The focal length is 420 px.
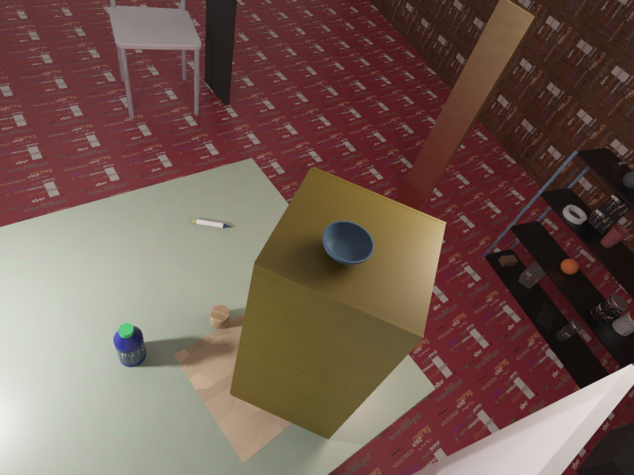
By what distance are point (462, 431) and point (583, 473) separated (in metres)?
0.511

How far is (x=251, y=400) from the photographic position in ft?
3.258

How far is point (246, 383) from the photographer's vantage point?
0.930 meters

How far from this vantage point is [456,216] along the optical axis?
8.527ft

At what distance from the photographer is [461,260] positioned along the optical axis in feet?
7.781

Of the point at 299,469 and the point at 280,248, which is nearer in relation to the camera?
the point at 280,248

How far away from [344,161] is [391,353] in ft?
7.080

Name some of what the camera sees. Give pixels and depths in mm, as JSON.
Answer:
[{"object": "cylinder", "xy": [219, 317], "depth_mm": 1094}, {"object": "bottle", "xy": [130, 345], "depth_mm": 934}, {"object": "bowl", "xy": [348, 242], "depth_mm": 662}, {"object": "marker", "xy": [210, 223], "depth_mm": 1310}]

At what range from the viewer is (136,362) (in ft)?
3.269

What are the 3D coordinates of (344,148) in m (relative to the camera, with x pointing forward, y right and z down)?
(2.778, 0.180, -0.587)

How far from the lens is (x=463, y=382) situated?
1.897 metres

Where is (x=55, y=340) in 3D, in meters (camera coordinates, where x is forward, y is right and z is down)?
(1.008, -0.624, 0.245)

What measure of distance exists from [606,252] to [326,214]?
1726 mm

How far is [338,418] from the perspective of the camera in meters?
0.892

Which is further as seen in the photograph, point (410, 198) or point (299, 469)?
point (410, 198)

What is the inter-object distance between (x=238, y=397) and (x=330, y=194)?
0.577 meters

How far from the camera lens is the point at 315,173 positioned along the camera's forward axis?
0.753 m

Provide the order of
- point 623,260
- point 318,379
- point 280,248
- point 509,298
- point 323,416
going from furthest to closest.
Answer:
1. point 509,298
2. point 623,260
3. point 323,416
4. point 318,379
5. point 280,248
